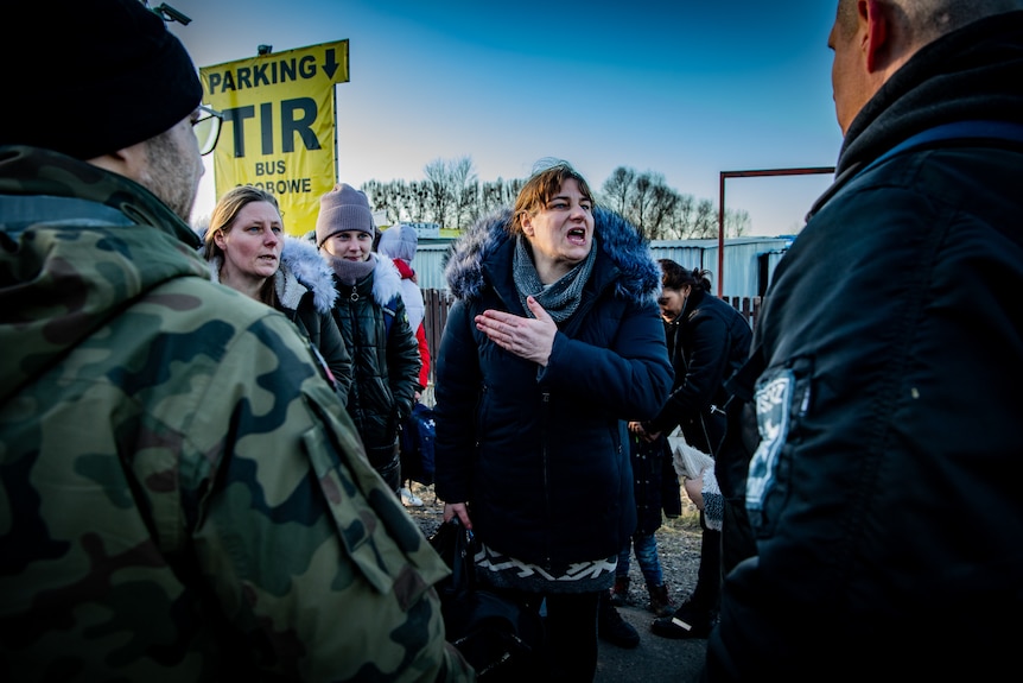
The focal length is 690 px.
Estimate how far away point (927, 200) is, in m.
0.925
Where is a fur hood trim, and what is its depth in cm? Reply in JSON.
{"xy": [605, 239], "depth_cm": 186.4}
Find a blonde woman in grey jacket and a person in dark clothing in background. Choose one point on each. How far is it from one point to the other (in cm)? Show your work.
Blonde woman in grey jacket: at (275, 271), depth: about 231.6 cm
Person in dark clothing in background: at (698, 412), depth: about 254.1 cm
Gap across the image: about 156.4 cm
Depth gap = 254.1 - 231.6 = 22.5 cm
Straight-line distance = sqrt(gap across the image^2 + depth gap^2) = sqrt(156.4^2 + 22.5^2) = 158.0 cm
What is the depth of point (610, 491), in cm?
176.6
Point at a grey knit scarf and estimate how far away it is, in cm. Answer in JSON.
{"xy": [556, 291], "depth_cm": 183.5}
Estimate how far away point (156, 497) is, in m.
0.881
